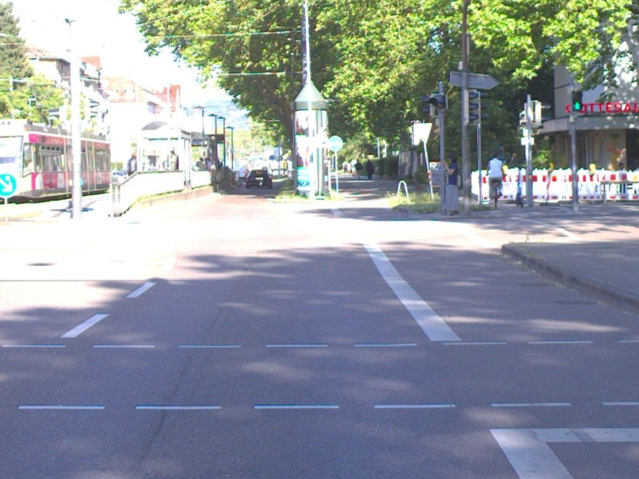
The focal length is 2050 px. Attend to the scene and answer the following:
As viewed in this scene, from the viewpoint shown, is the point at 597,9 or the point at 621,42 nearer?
the point at 597,9

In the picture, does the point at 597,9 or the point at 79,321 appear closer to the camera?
the point at 79,321

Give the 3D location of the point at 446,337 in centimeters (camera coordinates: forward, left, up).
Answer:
(1766, -109, -84)

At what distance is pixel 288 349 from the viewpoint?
1654cm

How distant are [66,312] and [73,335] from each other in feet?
8.86

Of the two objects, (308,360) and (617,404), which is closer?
(617,404)

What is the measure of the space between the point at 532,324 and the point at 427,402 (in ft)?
21.4

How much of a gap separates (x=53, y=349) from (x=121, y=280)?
10543 millimetres

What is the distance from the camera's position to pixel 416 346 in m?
16.7

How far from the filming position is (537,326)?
62.1 feet

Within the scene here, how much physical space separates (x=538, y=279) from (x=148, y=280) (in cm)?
515

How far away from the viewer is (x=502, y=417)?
12.1 m

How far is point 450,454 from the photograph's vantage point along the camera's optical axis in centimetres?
1073

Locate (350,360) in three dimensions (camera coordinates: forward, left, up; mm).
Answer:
(15537, -230, -907)

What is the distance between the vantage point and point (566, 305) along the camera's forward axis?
22193 millimetres

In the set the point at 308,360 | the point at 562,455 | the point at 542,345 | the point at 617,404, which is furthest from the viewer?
the point at 542,345

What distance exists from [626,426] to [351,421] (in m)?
1.59

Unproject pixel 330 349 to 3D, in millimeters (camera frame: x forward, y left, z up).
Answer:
(16477, -88, -877)

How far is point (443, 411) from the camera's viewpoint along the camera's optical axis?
12.5m

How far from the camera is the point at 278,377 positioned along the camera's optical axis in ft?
47.0

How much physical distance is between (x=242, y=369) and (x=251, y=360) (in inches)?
22.1

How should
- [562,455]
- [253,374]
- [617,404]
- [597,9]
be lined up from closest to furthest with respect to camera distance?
[562,455]
[617,404]
[253,374]
[597,9]

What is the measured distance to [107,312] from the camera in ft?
68.1
